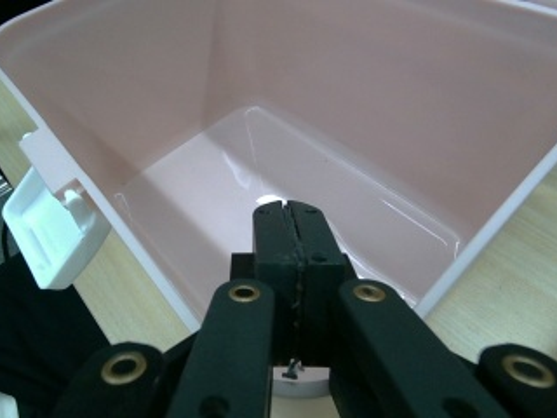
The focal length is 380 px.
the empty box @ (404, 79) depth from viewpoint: 7.7 inches.
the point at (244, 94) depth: 11.9 inches.
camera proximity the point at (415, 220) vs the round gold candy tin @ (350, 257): Round gold candy tin not found.
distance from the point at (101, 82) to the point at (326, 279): 7.9 inches.
